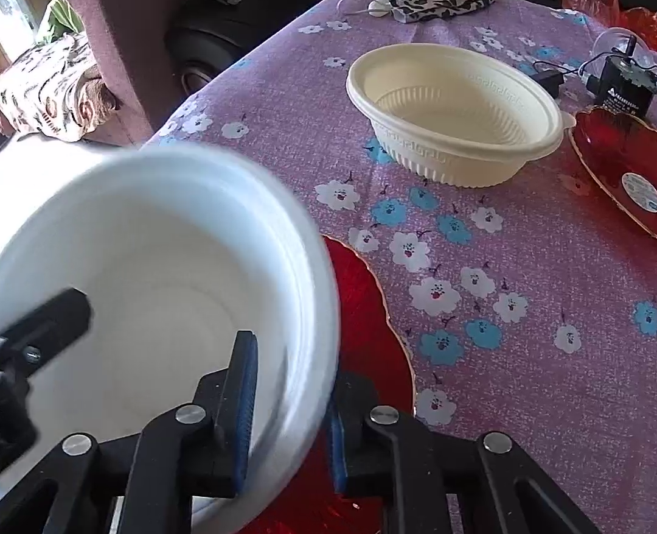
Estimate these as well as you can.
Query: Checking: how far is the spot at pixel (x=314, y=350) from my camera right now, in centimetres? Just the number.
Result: 9.0
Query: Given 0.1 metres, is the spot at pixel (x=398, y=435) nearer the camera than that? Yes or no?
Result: Yes.
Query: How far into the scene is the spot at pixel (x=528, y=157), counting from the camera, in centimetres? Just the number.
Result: 17.4
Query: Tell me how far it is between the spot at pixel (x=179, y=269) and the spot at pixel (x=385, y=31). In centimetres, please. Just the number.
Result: 35.2
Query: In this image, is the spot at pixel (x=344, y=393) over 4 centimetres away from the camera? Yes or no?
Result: Yes.
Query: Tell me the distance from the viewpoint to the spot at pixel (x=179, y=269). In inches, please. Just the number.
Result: 6.1
